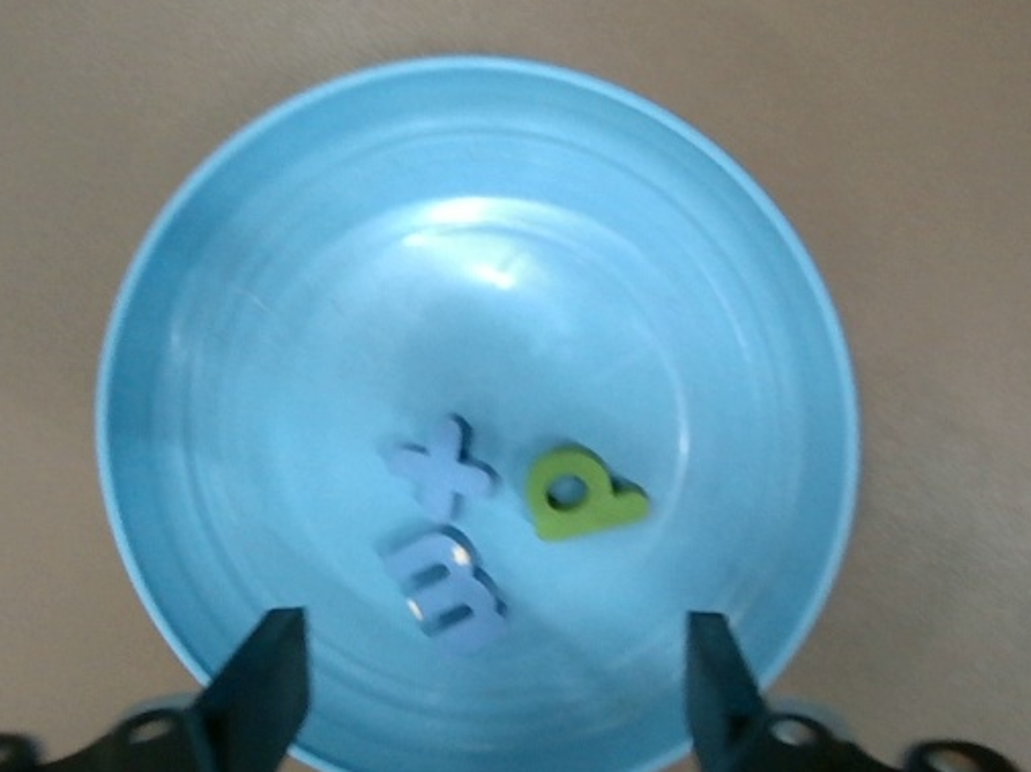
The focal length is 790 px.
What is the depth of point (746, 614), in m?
0.214
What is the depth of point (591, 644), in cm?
22.7
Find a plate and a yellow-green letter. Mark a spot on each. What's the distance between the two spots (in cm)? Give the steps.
Plate: at (477, 88), depth ≈ 19.9 cm
Yellow-green letter: at (585, 498), depth ≈ 22.1 cm
Offset across the image ≈ 11.1 cm
Depth offset = 22.1 - 19.9 = 2.2 cm
Straight-line distance = √(offset across the image² + depth offset²) = √(11.1² + 2.2²) = 11.3 cm
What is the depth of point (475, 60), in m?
0.194
